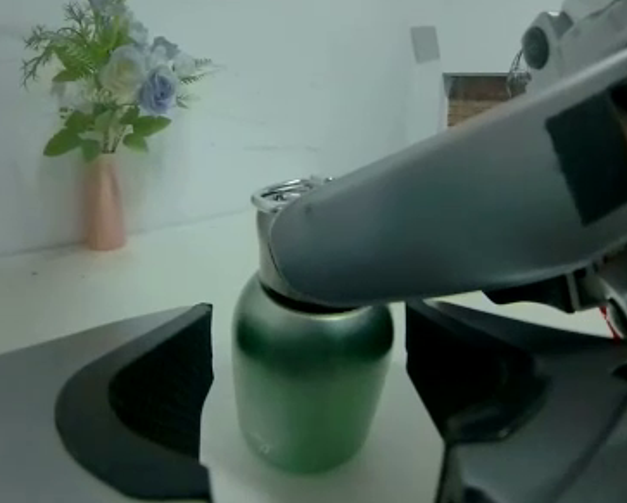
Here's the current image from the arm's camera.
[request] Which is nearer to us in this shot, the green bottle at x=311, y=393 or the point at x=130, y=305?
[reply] the green bottle at x=311, y=393
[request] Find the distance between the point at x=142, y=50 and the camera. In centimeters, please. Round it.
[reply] approximately 19 centimeters
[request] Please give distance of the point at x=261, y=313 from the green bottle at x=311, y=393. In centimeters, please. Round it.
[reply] approximately 4 centimeters
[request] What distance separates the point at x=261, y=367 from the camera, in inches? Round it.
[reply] approximately 4 inches
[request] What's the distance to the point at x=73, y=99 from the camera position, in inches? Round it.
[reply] approximately 7 inches
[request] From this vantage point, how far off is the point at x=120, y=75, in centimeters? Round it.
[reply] approximately 14 centimeters
